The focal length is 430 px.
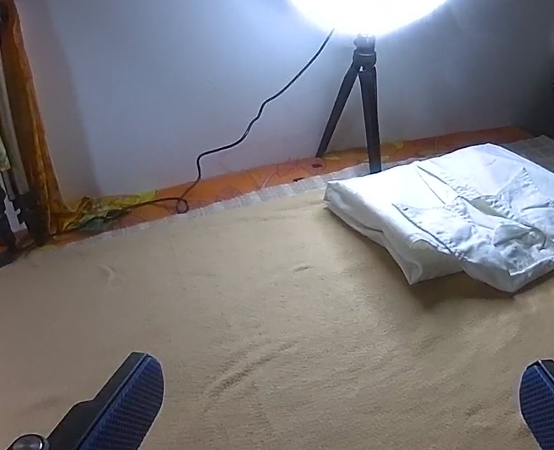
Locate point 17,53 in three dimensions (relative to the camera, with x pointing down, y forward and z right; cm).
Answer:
(-19.3, 40.2, -30.4)

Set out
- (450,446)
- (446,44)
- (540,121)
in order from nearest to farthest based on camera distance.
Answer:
(450,446), (446,44), (540,121)

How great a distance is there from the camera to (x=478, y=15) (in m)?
0.62

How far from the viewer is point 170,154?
0.58 m

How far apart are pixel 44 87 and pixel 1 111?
0.07 meters

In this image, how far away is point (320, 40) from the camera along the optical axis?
55.8 centimetres

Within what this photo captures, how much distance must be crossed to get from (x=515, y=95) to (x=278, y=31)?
521 mm

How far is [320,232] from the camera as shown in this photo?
476 mm

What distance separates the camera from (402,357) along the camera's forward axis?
320mm

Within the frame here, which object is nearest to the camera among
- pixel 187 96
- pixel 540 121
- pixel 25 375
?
pixel 25 375

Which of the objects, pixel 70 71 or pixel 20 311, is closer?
pixel 20 311

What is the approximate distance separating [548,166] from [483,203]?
0.861ft

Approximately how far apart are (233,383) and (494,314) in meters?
0.24

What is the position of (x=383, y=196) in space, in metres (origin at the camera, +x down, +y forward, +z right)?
(-0.031, 0.453, 0.113)

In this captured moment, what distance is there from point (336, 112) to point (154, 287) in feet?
1.19

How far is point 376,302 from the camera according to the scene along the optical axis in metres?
0.38

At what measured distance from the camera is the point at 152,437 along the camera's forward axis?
0.892 feet

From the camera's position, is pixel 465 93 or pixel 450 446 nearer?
pixel 450 446

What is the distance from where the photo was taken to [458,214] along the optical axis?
1.409 feet

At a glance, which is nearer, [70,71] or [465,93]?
[70,71]

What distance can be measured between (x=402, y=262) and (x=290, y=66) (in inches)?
12.70

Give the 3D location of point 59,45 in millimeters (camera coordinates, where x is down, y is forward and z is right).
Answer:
(-216, 447, -272)

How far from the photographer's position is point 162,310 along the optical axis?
388mm
